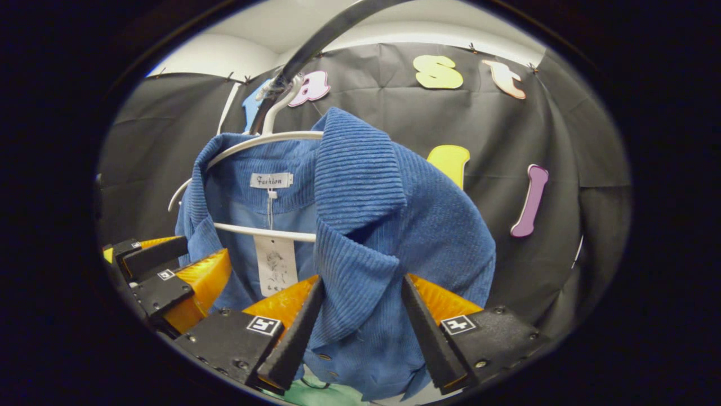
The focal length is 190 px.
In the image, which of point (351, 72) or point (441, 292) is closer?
point (441, 292)

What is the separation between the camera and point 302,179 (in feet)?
0.522

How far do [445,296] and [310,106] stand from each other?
0.838m

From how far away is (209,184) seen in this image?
0.522ft

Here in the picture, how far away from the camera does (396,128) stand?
56.2 centimetres

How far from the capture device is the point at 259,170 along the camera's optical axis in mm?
168

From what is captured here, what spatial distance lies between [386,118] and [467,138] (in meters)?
0.296

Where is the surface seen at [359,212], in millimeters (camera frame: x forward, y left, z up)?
(113, 2, -4)

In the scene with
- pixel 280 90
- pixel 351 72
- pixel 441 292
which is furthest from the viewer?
pixel 351 72

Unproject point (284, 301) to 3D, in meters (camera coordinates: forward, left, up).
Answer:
(0.092, 0.050, -0.067)

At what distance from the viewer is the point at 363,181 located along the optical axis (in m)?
0.114

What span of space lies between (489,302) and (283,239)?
808 millimetres

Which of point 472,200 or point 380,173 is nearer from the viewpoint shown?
point 380,173

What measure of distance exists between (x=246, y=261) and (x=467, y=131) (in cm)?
70.1

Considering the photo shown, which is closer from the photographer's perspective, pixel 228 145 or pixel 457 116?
pixel 228 145

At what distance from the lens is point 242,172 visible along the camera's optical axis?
16.9 centimetres

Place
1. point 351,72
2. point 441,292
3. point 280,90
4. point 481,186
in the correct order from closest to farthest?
point 441,292
point 280,90
point 481,186
point 351,72

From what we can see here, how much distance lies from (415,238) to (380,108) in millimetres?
636

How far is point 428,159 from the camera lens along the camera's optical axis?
1.716ft

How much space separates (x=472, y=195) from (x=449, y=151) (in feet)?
0.566

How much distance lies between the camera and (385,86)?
0.567 meters

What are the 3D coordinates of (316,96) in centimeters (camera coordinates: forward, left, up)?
(63.5, 20.3, 56.0)

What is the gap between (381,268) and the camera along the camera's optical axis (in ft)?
0.365
